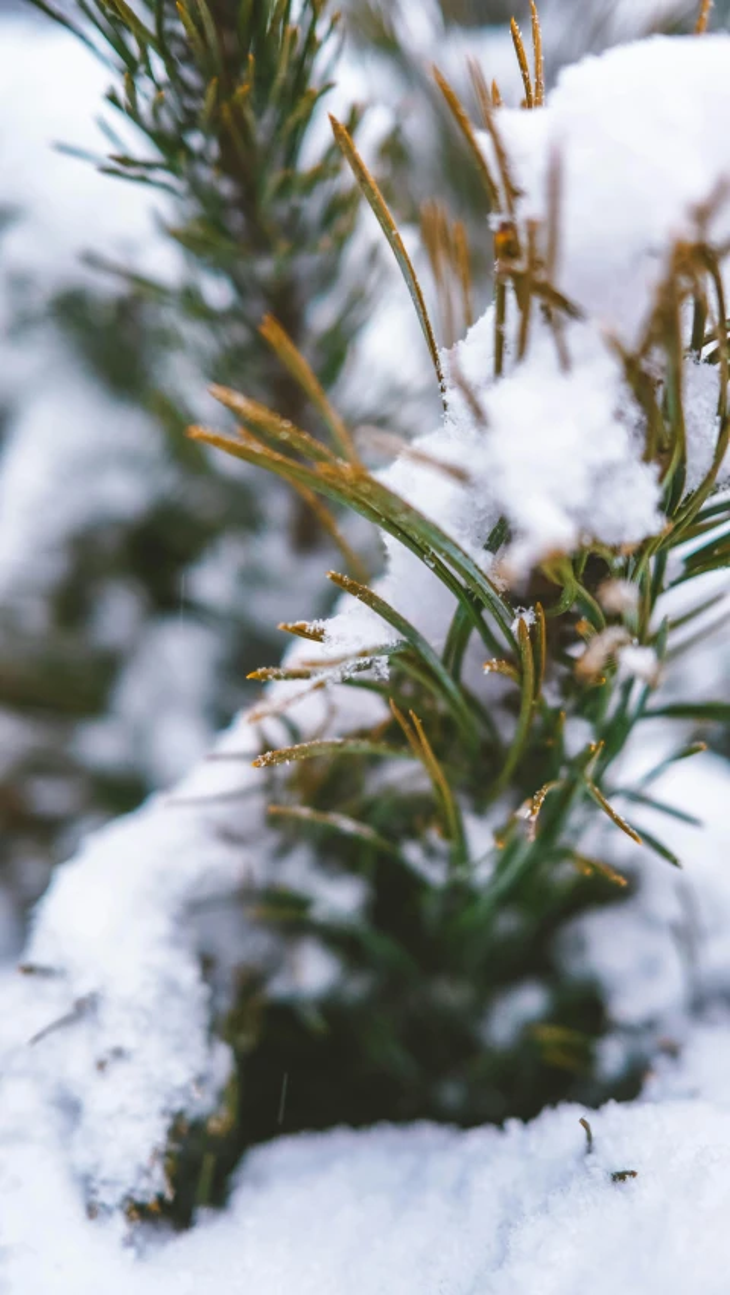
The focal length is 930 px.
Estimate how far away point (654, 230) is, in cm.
10.0
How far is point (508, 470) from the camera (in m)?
0.098
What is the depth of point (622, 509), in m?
0.103
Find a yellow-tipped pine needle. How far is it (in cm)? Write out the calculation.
Location: (391, 236)
Opposite edges: (330, 114), (443, 388)
Apparent size = sqrt((443 - 330)^2 + (388 - 114)^2) = 296 px
Physical size: about 3.2 cm
Depth = focal length * physical size / apparent size = 930 * 3.2 / 296 = 10.1 cm
